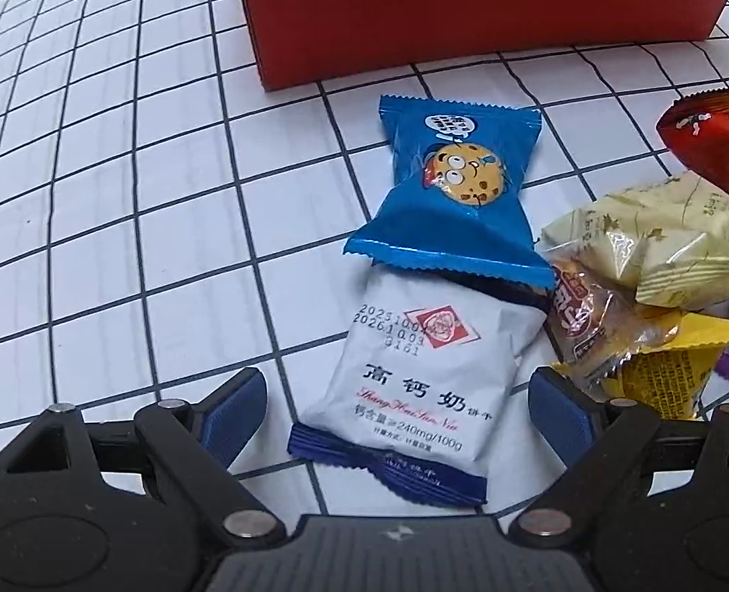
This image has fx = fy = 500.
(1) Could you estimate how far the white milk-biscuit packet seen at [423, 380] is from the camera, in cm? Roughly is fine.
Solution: 15 cm
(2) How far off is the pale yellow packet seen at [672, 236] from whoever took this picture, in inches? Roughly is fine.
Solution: 5 in
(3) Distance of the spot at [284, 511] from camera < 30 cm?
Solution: yes
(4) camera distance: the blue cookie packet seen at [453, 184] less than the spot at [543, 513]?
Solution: no
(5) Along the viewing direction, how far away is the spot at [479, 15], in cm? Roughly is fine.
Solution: 21 cm
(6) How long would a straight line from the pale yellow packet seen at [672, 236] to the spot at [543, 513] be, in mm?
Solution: 108 mm
